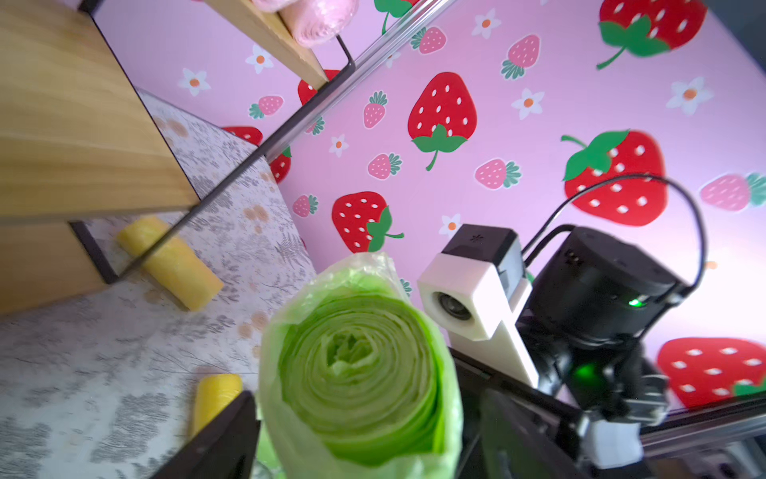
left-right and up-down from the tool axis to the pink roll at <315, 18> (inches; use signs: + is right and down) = -1.4, -5.2
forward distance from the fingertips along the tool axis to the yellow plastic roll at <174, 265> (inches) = 9.8
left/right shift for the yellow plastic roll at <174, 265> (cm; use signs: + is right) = -26.7
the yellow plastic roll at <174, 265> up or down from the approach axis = down
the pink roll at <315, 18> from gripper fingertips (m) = 0.199
